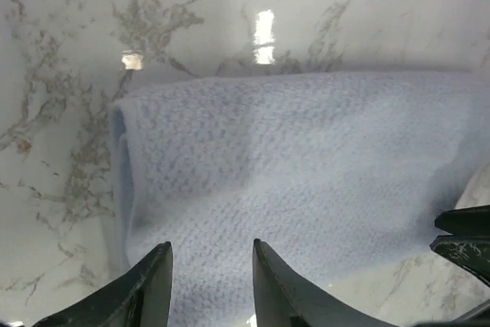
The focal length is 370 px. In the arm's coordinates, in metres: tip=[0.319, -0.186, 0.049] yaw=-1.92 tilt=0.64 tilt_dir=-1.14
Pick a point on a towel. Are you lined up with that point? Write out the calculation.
Towel: at (336, 167)
Going straight down, the gripper lands at: (187, 228)
Error right in the image ≈ 0.083 m
Error up in the image ≈ 0.014 m
Image right, in the arm's axes = (cos(yaw), sin(yaw)) = (cos(-1.92), sin(-1.92)) = (-0.342, -0.940)
Image up, in the arm's axes = (-sin(yaw), cos(yaw)) = (0.940, -0.342)
Move = error right × image right + error up × image up = 0.083 × (-0.342, -0.940) + 0.014 × (0.940, -0.342) = (-0.015, -0.083) m
Target = tip + move = (0.319, -0.186) + (-0.015, -0.083) = (0.304, -0.269) m
Distance to move = √((-0.015)² + (-0.083)²) = 0.084 m
Lined up (within 0.02 m)? 0.084 ≥ 0.02, so no
